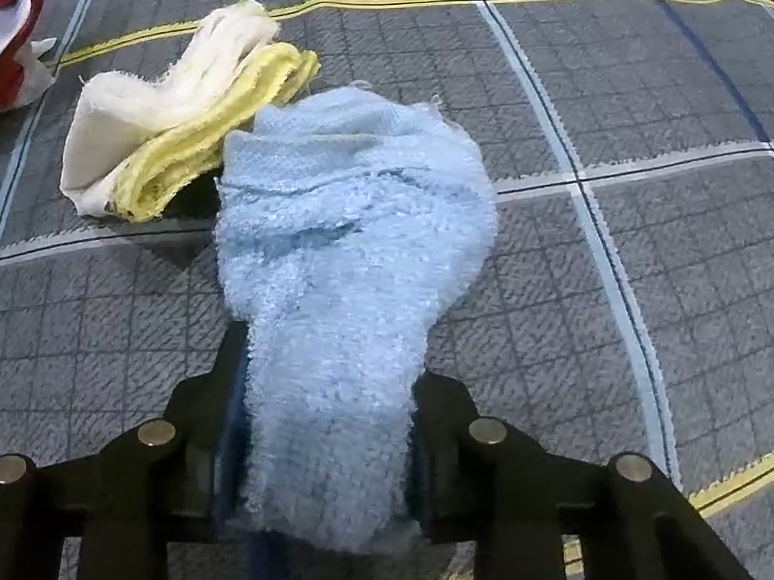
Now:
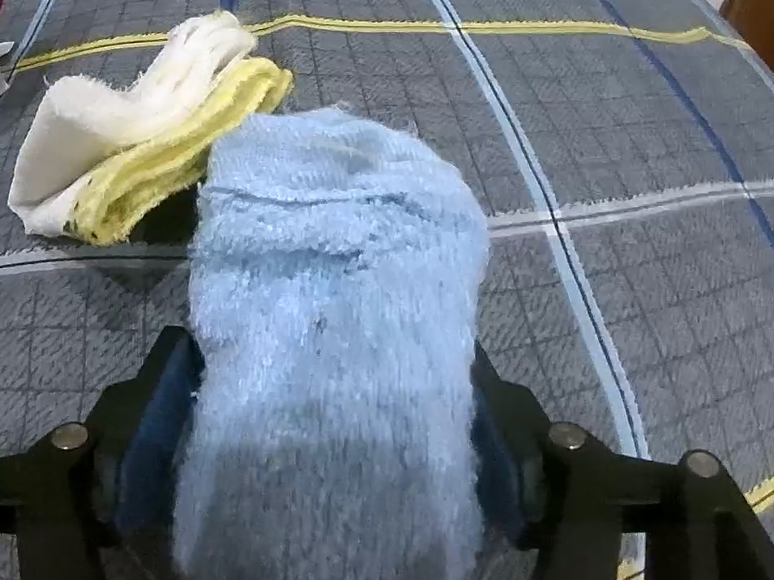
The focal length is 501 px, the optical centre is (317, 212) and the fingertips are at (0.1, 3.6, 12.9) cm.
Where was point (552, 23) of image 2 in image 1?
out of view
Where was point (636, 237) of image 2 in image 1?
[660, 196]
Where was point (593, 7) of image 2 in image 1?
out of view
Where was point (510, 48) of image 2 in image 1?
[535, 16]
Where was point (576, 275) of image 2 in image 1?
[600, 233]
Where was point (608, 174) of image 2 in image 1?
[632, 135]
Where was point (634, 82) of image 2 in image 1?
[658, 45]
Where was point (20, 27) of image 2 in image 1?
[61, 23]
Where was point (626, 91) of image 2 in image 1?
[651, 54]
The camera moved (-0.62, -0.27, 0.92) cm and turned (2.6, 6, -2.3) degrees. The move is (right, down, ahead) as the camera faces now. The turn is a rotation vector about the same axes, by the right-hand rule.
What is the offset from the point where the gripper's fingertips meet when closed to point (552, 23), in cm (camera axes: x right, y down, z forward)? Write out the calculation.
Match in image 1: out of view, so can't triangulate
Depth by eye ≈ 22.3 cm
Right of the camera ≈ 12.0 cm
Down from the camera ≈ -9.7 cm
Offset = (right, down, depth) - fingertips = (12.0, -9.7, 22.3) - (0.1, 3.6, 12.9) = (11.9, -13.3, 9.4) cm
Is that point where the fingertips would close? no
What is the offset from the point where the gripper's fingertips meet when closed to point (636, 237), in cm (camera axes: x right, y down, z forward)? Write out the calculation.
Match in image 1: (660, 196)
Lens distortion: too large to triangulate
Depth by eye ≈ 14.2 cm
Right of the camera ≈ 10.6 cm
Down from the camera ≈ 0.8 cm
Offset = (right, down, depth) - fingertips = (10.6, 0.8, 14.2) - (0.1, 3.6, 12.9) = (10.5, -2.8, 1.3) cm
Is that point where the fingertips would close? no
